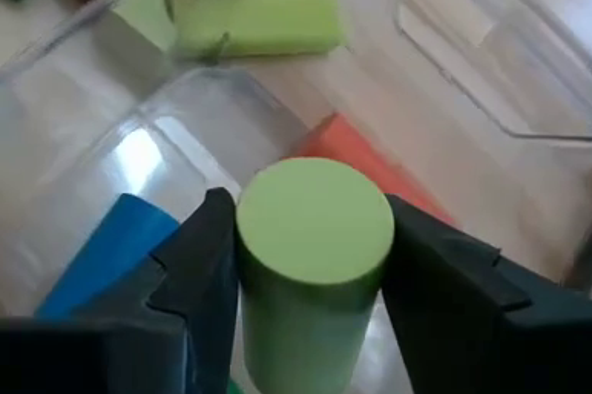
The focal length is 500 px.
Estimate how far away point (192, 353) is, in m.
0.06
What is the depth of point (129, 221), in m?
0.15
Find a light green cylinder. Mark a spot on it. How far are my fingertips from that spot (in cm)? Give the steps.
Where the fingertips would meet: pixel (312, 212), depth: about 10.9 cm
Light green cylinder: pixel (313, 210), depth: about 9.3 cm
Ahead = object depth - fingertip depth = 9.3 - 10.9 = -1.6 cm
Right of the fingertips: about -0.1 cm
Down from the fingertips: about -0.3 cm
Total distance = sqrt(ahead^2 + right^2 + down^2) = sqrt((-1.6)^2 + (-0.1)^2 + (-0.3)^2) = 1.6 cm
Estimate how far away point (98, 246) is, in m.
0.15
